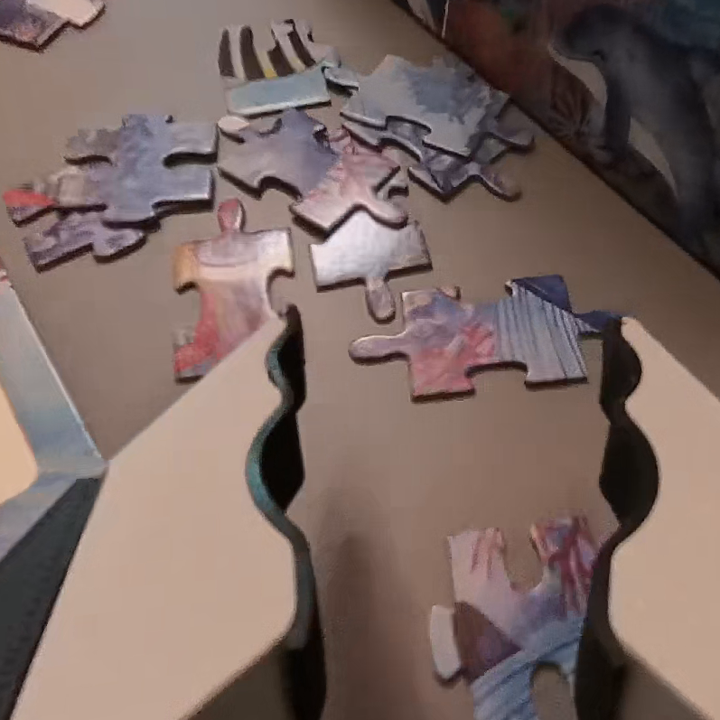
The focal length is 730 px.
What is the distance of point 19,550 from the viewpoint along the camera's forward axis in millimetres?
86

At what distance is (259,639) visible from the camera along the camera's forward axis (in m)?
0.072

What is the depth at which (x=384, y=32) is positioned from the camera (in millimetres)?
270

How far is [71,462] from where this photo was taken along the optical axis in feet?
0.629

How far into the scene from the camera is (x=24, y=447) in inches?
7.71

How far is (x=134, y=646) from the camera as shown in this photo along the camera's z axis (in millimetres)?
73

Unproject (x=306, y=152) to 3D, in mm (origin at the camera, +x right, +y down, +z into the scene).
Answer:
(-14, -65, 237)

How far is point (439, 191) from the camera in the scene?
8.83 inches

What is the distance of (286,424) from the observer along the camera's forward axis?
107 mm

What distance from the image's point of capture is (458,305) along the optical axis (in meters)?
0.202
